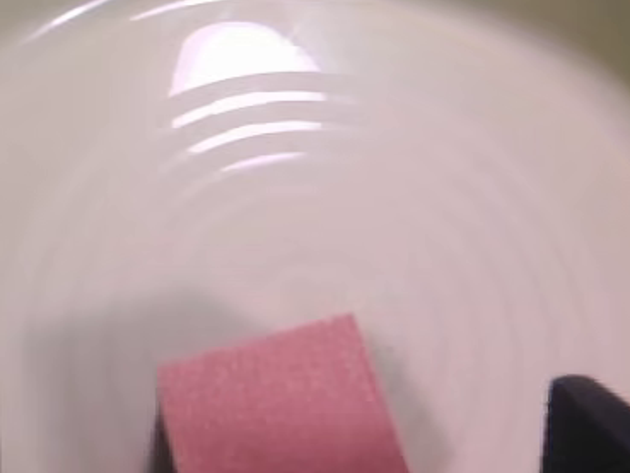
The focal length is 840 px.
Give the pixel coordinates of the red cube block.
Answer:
(285, 449)

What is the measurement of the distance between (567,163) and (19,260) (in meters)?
0.119

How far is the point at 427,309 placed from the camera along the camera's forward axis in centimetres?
17.2

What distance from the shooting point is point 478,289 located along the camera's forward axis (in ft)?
0.574

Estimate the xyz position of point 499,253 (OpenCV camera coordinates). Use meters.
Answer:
(0.038, 0.003, 0.178)

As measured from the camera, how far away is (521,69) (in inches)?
7.71

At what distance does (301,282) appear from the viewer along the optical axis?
0.171 metres

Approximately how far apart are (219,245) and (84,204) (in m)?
0.029

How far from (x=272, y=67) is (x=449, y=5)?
0.045 metres

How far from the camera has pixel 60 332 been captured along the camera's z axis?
161 mm

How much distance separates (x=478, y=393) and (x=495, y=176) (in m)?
0.048

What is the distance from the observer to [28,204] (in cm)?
17.0

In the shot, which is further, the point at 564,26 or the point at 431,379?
the point at 564,26

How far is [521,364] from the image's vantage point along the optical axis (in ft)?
0.557

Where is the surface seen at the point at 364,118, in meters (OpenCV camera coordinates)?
(0.011, -0.026, 0.187)

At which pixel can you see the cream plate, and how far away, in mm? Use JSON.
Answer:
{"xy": [284, 21], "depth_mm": 193}

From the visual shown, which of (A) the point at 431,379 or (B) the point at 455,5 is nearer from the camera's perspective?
(A) the point at 431,379

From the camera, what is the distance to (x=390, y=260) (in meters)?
0.175
